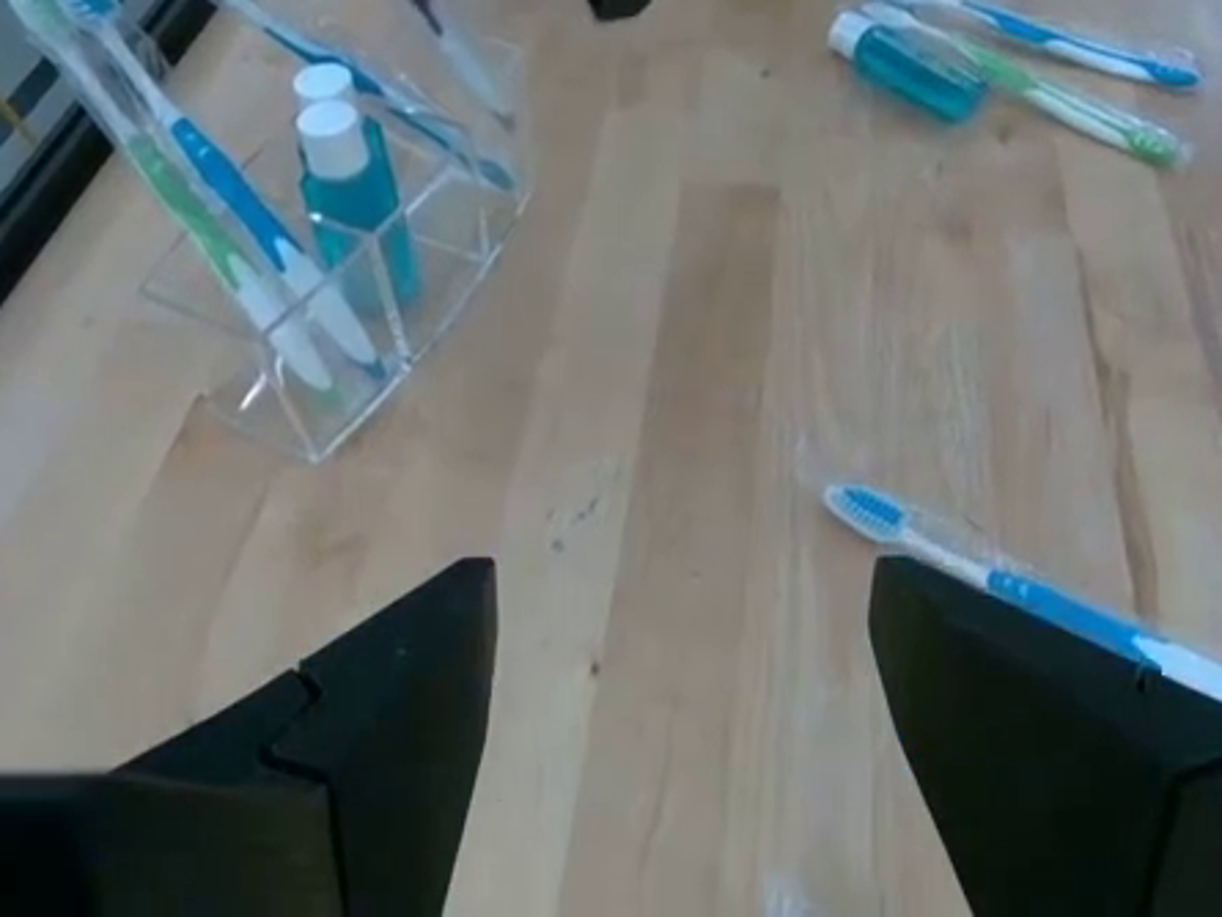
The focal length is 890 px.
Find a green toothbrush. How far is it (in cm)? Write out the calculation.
Location: (1075, 108)
Edges: (864, 11), (1183, 158)
Span in the image = sqrt((1183 - 864)**2 + (158 - 11)**2) = 351 px
Real span ~ 18.3 cm
Depth = focal length * real span / span in the image = 890 * 18.3 / 351 = 46.4 cm
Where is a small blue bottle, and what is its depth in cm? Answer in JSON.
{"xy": [350, 174], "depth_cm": 33.8}
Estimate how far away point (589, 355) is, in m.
0.384
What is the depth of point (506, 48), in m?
0.507
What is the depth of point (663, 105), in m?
0.477
